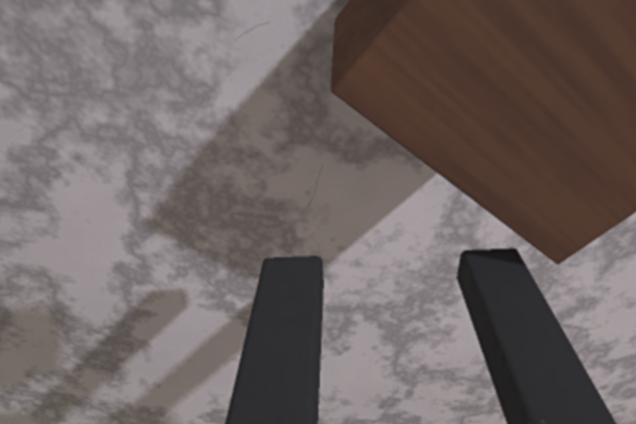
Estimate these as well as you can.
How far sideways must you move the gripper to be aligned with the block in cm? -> 1.7 cm to the right.
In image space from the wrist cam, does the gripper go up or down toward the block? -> Up.
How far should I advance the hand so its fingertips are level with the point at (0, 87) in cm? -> 4.7 cm.
